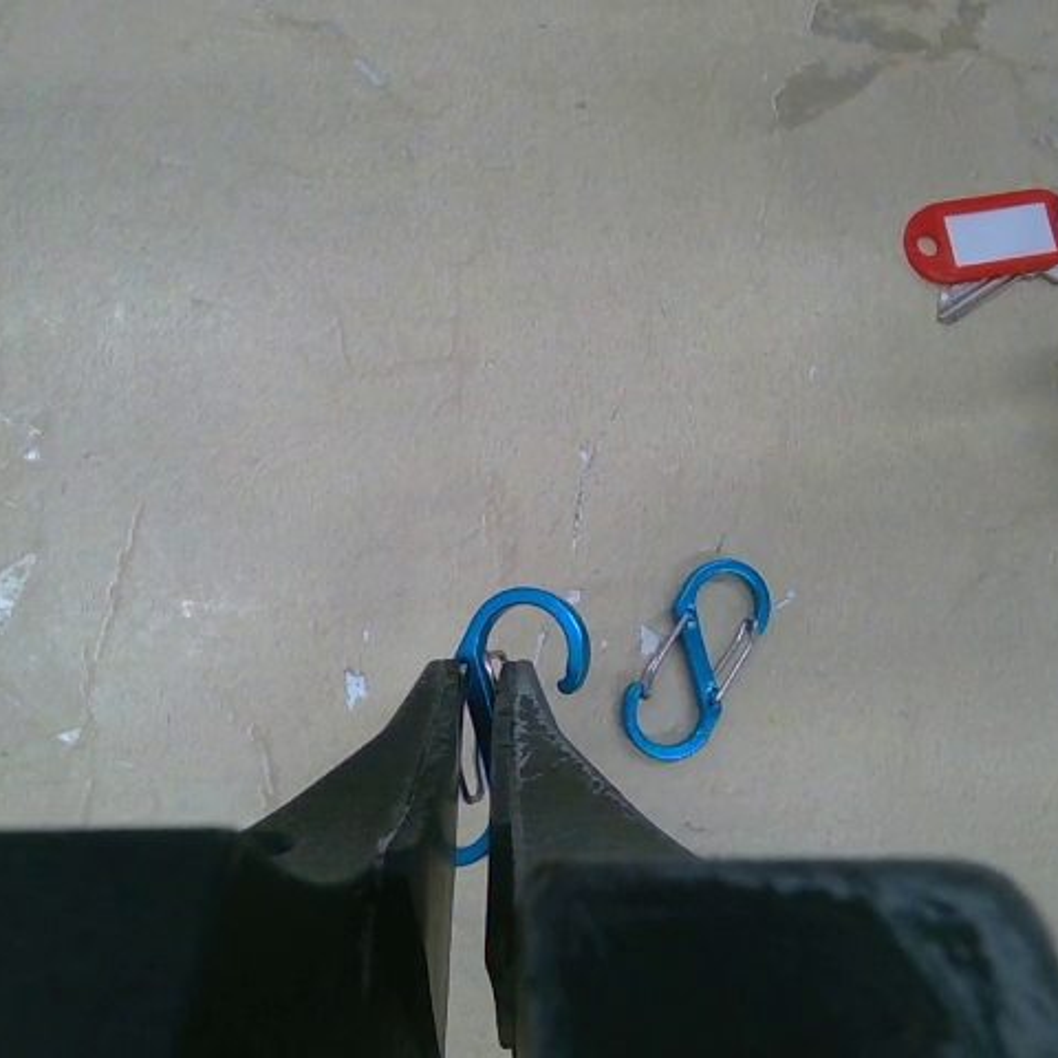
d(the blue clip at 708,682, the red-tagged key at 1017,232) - 150 mm
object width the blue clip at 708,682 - 20 mm
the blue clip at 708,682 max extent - 52 mm
